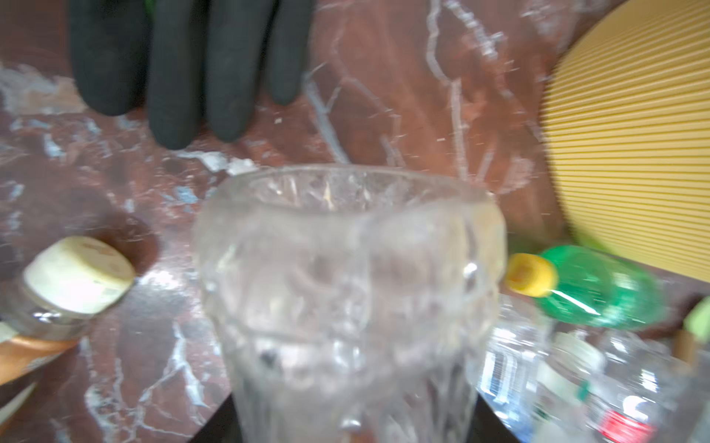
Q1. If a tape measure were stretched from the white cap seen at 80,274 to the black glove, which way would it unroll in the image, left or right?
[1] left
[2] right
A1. 2

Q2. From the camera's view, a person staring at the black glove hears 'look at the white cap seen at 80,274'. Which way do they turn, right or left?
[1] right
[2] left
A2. 2

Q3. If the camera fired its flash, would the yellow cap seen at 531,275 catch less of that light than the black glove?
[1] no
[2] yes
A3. 2

